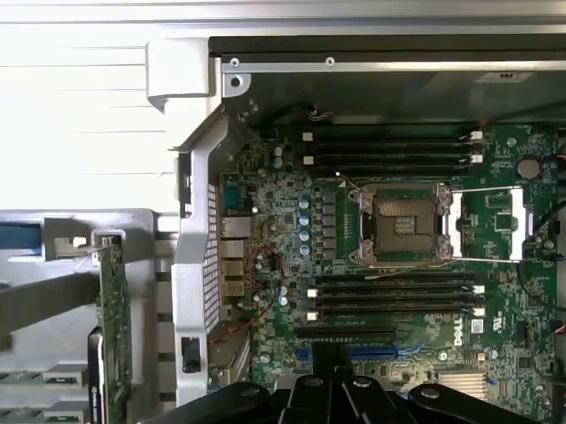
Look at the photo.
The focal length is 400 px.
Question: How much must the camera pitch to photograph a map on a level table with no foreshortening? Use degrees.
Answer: 4 deg

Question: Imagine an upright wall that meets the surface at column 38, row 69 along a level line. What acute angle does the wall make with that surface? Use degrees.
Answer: 90 deg

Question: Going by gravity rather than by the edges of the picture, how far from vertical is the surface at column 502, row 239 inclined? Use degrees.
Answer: 88 deg

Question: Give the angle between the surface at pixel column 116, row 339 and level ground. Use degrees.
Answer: 84 deg

